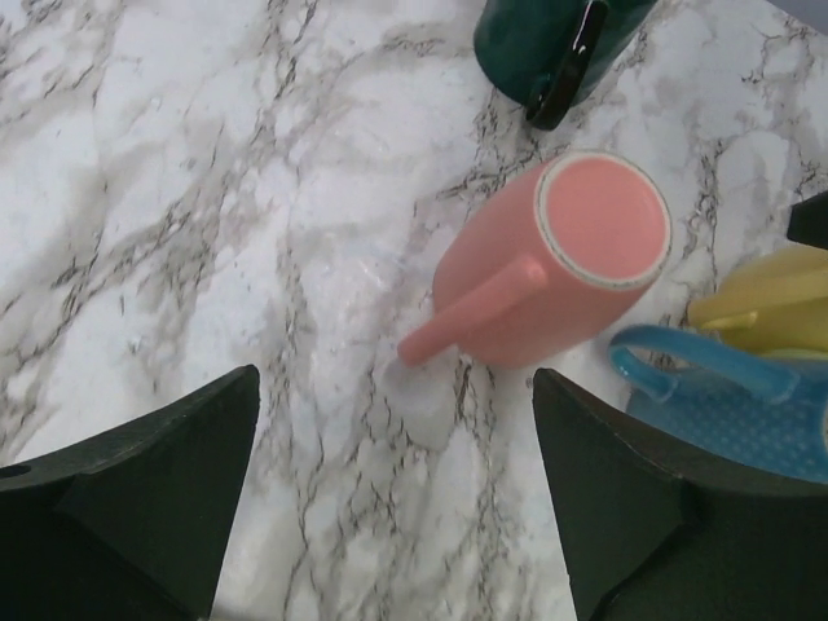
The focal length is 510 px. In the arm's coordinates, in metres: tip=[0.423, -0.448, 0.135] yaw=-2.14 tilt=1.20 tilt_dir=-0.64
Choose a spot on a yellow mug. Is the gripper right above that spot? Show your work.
Yellow mug: at (769, 307)
Where the gripper would land: (362, 424)
Error right in the picture ≈ 0.195 m
Error up in the picture ≈ 0.055 m
Picture right, in the arm's axes = (cos(yaw), sin(yaw)) = (cos(-2.14), sin(-2.14)) = (-0.539, -0.842)
Picture up, in the arm's axes = (-sin(yaw), cos(yaw)) = (0.842, -0.539)
Move = error right × picture right + error up × picture up = 0.195 × (-0.539, -0.842) + 0.055 × (0.842, -0.539) = (-0.059, -0.194) m
Goal = tip + move = (0.423, -0.448) + (-0.059, -0.194) = (0.364, -0.642) m
Distance to move = √((-0.059)² + (-0.194)²) = 0.203 m
Lined up (within 0.02 m)? 0.203 ≥ 0.02, so no
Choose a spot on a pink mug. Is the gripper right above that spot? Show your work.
Pink mug: at (564, 249)
Where the gripper would land: (362, 424)
Error right in the picture ≈ 0.061 m
Error up in the picture ≈ 0.051 m
Picture right, in the arm's axes = (cos(yaw), sin(yaw)) = (cos(-2.14), sin(-2.14)) = (-0.539, -0.842)
Picture up, in the arm's axes = (-sin(yaw), cos(yaw)) = (0.842, -0.539)
Move = error right × picture right + error up × picture up = 0.061 × (-0.539, -0.842) + 0.051 × (0.842, -0.539) = (0.010, -0.079) m
Goal = tip + move = (0.423, -0.448) + (0.010, -0.079) = (0.433, -0.527) m
Distance to move = √(0.010² + (-0.079)²) = 0.080 m
Lined up (within 0.02 m)? 0.080 ≥ 0.02, so no
